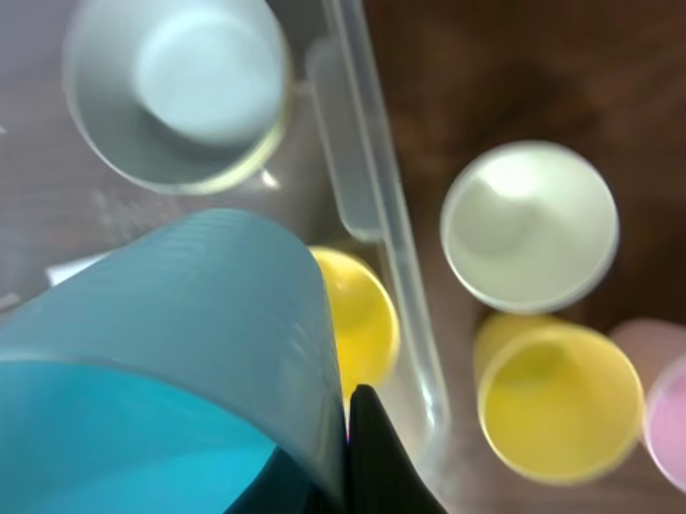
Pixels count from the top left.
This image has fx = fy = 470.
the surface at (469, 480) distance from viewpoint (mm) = 323
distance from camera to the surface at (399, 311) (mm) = 314
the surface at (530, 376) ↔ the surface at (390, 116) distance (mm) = 192
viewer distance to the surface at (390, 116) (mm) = 298
